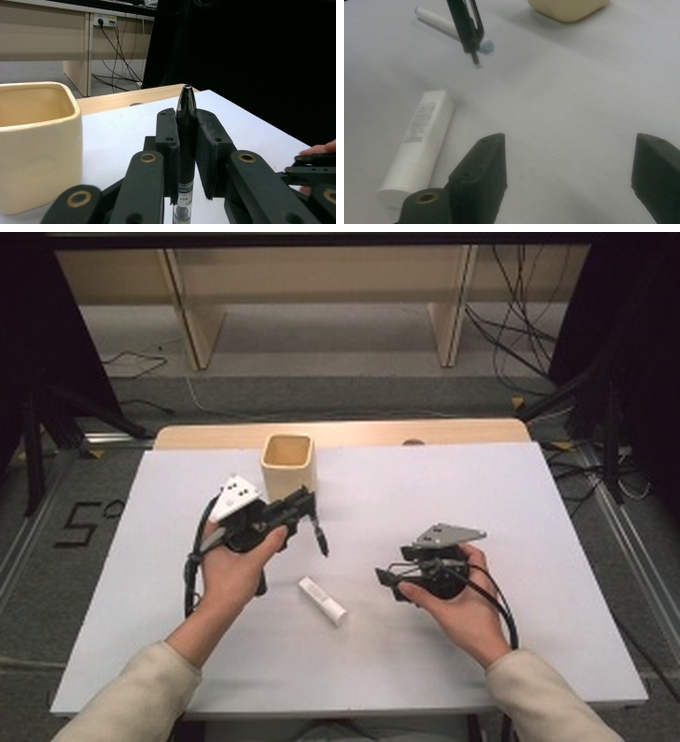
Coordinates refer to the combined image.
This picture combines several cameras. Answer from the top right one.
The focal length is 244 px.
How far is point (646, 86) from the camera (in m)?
0.200
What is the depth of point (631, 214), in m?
0.140
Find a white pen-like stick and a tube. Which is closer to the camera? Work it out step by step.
White pen-like stick: at (441, 23), depth: about 28.2 cm
Tube: at (418, 145), depth: about 15.6 cm
Compare the depths: 15.6 < 28.2
Closer: tube
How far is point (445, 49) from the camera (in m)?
0.260
